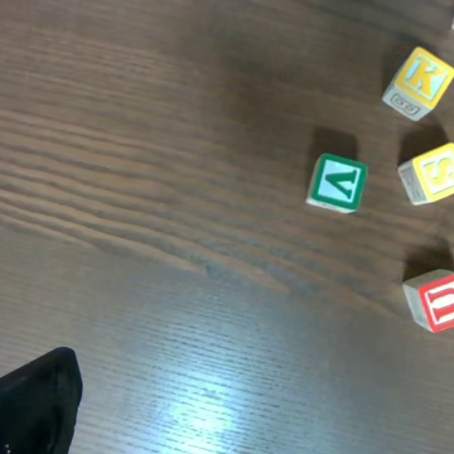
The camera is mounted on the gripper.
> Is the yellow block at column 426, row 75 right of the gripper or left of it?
Right
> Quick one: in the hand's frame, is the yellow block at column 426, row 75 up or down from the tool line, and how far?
4.5 centimeters up
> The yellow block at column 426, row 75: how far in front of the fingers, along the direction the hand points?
20.4 centimeters
